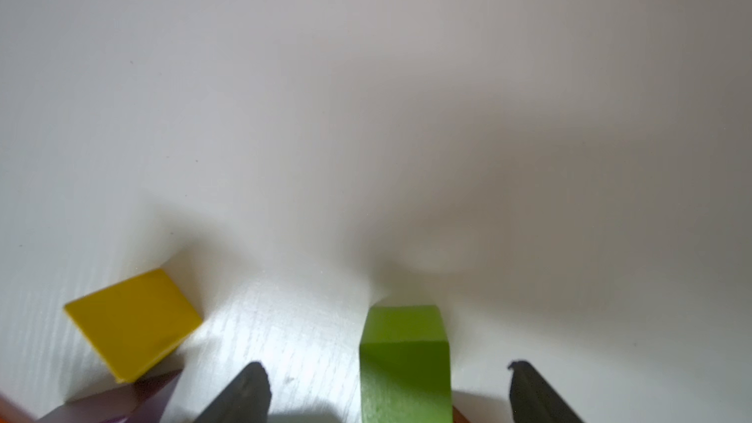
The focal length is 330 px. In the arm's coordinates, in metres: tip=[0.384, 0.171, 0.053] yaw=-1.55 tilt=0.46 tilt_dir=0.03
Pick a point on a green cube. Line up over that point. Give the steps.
Green cube: pixel (404, 345)
Spot straight below the gripper: (384, 355)
Offset right in the image ≈ 0.006 m
Offset up in the image ≈ 0.004 m
Image right, in the arm's axes = (cos(yaw), sin(yaw)) = (cos(-1.55), sin(-1.55)) = (0.021, -1.000)
Image up, in the arm's axes = (-sin(yaw), cos(yaw)) = (1.000, 0.021)
Move = offset right · image right + offset up · image up = 0.006 · (0.021, -1.000) + 0.004 · (1.000, 0.021) = (0.004, -0.006) m
New position = tip + move = (0.384, 0.171) + (0.004, -0.006) = (0.388, 0.165) m
Length of the move = √(0.004² + (-0.006)²) = 0.007 m
Lined up before moving (within 0.02 m)? 0.007 < 0.02, so yes
